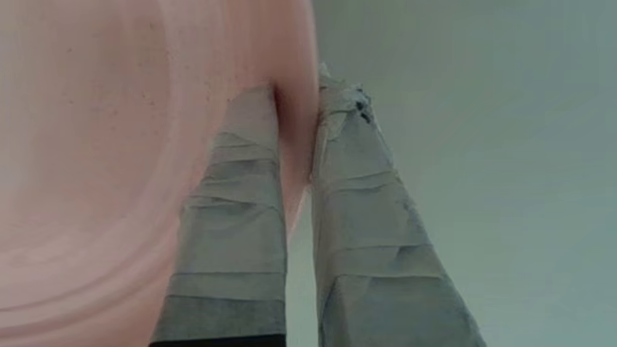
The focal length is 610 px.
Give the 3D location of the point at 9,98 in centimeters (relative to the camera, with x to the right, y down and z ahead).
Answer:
(-9.7, -2.4, 18.6)

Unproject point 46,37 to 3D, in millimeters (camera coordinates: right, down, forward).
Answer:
(-82, -42, 180)

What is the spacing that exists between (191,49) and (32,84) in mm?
58

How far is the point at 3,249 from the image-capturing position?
0.655 feet

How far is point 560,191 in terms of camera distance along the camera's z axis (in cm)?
23.3

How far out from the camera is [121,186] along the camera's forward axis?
0.19m

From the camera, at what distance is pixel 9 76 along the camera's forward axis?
0.604 ft

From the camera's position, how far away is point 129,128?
18.8cm

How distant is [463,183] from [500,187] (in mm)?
14

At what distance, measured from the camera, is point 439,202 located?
0.23 metres

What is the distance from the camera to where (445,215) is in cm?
23.5

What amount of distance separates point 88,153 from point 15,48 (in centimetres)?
4.0

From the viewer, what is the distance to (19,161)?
0.636 ft

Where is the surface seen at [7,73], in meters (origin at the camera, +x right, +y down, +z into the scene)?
(-0.096, -0.032, 0.184)

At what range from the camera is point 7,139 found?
0.19 m
